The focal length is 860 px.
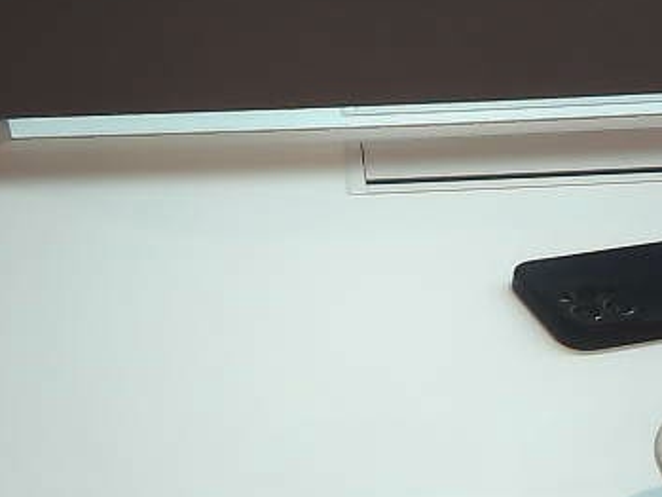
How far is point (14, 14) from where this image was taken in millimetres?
692

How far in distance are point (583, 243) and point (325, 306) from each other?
6.84 inches

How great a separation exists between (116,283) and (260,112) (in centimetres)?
29.5

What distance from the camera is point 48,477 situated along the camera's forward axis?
0.355 m

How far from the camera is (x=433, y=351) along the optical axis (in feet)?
1.404

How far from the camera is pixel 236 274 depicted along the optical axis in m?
0.515

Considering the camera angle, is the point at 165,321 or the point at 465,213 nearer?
the point at 165,321

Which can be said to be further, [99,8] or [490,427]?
[99,8]

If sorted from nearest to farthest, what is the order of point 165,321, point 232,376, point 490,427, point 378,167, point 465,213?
point 490,427
point 232,376
point 165,321
point 465,213
point 378,167

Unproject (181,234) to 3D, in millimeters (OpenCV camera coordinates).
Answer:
(-98, -9, 570)

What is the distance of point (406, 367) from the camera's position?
417 mm

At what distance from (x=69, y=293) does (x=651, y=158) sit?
0.436 meters

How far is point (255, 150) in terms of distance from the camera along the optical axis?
0.713 m

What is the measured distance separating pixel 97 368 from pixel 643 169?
0.423 meters

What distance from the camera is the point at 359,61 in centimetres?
71.2

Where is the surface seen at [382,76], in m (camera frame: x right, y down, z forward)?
(0.043, -0.142, 0.719)

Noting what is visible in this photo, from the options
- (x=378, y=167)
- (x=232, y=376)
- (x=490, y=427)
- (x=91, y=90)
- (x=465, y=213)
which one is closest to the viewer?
(x=490, y=427)

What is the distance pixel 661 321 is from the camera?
1.398 ft

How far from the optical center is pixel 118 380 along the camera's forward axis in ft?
1.372

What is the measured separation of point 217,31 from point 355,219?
0.727 ft

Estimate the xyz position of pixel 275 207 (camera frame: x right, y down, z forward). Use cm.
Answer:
(-3.8, -2.8, 60.3)

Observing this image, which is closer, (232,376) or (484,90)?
(232,376)

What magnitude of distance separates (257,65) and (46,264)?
26.4 cm
